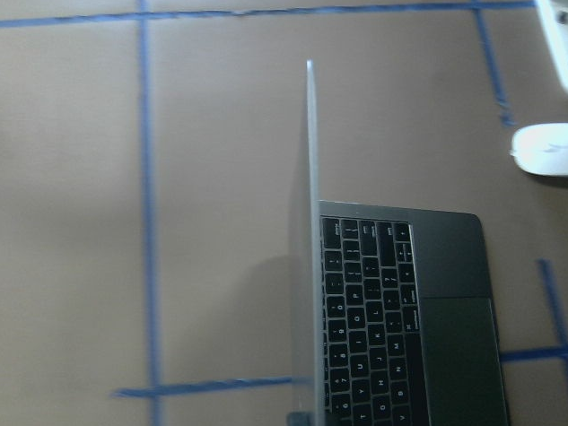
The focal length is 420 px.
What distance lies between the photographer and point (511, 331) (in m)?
0.405

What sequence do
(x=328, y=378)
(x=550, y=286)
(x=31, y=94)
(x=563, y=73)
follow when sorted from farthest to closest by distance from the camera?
(x=563, y=73) → (x=31, y=94) → (x=550, y=286) → (x=328, y=378)

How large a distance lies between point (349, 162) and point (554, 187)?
222 millimetres

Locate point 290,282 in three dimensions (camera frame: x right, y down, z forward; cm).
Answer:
(0.6, 6.7, 40.2)

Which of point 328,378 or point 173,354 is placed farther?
point 173,354

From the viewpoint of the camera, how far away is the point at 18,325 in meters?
0.387

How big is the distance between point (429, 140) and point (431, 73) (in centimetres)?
8.2

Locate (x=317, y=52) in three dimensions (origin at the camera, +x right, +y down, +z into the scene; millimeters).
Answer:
(38, -182, 474)

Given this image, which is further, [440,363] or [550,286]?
[550,286]

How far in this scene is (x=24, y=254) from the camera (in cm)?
40.4

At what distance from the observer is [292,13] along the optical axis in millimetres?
487

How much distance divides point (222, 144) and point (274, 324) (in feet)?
0.627

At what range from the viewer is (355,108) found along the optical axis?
45.9cm

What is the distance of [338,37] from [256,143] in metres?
0.162

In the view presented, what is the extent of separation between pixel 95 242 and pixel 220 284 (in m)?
0.129

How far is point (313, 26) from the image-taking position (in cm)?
48.3

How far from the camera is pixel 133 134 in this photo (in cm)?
43.9

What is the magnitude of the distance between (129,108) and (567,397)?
523mm

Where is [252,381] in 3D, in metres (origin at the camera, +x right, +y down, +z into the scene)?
(-0.029, 0.155, 0.383)

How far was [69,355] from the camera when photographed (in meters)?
0.382

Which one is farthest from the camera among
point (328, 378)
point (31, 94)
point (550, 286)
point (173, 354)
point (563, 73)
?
point (563, 73)

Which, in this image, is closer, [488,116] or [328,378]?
[328,378]

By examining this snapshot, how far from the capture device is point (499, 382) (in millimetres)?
387
